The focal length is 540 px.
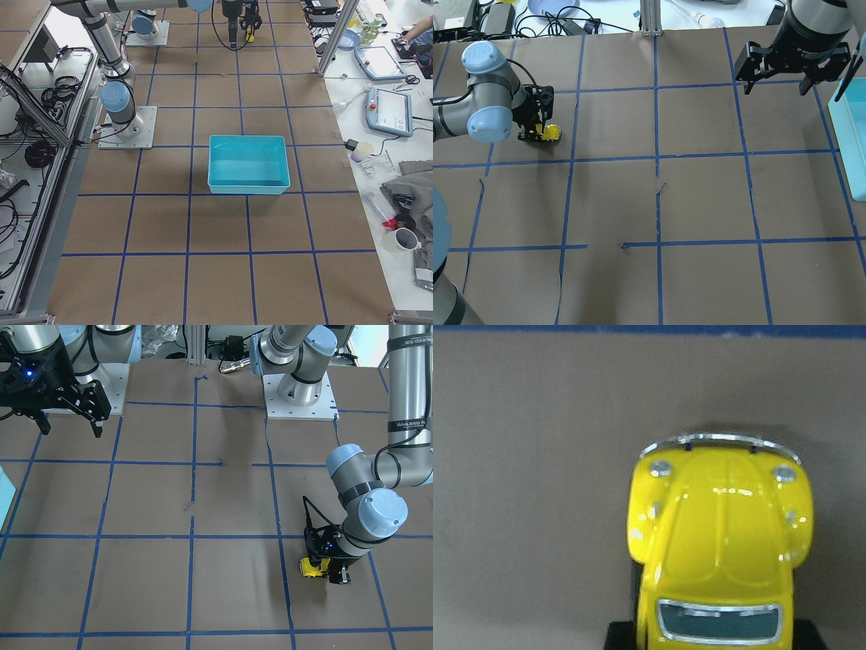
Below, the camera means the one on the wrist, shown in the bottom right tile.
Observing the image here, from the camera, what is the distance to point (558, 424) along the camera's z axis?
0.159 metres

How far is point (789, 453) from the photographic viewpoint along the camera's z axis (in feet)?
0.505

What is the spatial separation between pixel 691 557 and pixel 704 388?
0.172ft

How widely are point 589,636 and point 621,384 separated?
0.079m

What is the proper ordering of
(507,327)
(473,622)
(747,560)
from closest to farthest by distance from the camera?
1. (747,560)
2. (507,327)
3. (473,622)

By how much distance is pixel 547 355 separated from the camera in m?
0.155

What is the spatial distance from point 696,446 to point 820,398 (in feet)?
0.133

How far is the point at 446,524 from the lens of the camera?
168 mm

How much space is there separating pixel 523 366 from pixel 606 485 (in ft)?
0.138

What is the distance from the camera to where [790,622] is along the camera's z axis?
128 mm

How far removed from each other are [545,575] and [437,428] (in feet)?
0.179

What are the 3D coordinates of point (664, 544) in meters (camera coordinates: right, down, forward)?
(0.004, 0.014, 0.130)

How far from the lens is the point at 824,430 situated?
6.09 inches

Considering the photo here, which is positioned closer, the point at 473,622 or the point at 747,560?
the point at 747,560

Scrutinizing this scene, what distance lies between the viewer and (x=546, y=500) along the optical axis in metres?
0.165

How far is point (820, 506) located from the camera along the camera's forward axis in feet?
0.524

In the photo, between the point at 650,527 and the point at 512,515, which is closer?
the point at 650,527

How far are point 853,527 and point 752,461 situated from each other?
0.048 metres

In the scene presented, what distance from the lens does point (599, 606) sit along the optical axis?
0.561ft

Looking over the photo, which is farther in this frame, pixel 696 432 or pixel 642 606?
pixel 696 432

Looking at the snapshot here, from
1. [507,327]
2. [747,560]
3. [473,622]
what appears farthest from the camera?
[473,622]

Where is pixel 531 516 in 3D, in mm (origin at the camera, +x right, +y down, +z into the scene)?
(-36, 9, 166)

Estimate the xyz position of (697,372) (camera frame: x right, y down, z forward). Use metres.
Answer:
(0.014, -0.033, 0.153)
